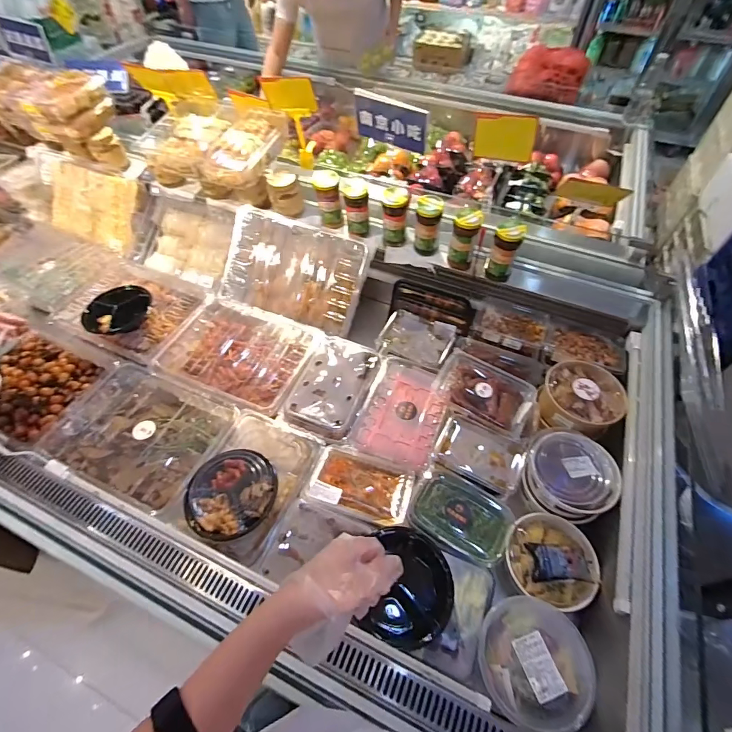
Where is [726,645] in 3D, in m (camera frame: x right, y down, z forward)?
(0.449, 0.348, 0.490)

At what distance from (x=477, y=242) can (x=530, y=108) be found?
1.56m

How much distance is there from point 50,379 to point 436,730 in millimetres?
1081

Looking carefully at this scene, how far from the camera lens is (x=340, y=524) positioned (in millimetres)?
726

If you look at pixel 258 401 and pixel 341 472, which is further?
pixel 258 401

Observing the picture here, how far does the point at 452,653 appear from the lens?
2.004 ft

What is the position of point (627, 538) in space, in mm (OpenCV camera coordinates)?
(428, 282, 644)

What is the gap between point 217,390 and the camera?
94.5cm

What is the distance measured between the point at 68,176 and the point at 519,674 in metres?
1.74

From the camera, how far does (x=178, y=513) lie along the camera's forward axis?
73.4 centimetres

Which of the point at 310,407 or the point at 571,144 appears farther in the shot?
the point at 571,144

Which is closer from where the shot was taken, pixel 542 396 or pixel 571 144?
pixel 542 396

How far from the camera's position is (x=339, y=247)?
3.436 feet

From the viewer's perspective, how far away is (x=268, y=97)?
104.5 centimetres

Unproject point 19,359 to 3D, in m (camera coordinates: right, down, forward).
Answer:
(-0.877, -0.018, 0.998)

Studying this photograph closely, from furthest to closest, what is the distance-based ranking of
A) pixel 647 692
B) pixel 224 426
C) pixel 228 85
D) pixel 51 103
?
pixel 228 85
pixel 51 103
pixel 224 426
pixel 647 692

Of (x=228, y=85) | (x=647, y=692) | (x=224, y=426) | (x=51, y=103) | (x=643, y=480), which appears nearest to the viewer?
(x=647, y=692)

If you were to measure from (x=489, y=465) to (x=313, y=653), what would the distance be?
45.7cm

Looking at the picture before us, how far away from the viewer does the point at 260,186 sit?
1116 mm

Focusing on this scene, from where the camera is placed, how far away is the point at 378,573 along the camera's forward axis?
0.38m

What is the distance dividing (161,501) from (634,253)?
1.27m

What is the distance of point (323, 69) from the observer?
1.91m

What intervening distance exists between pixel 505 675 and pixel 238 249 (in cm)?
109.6
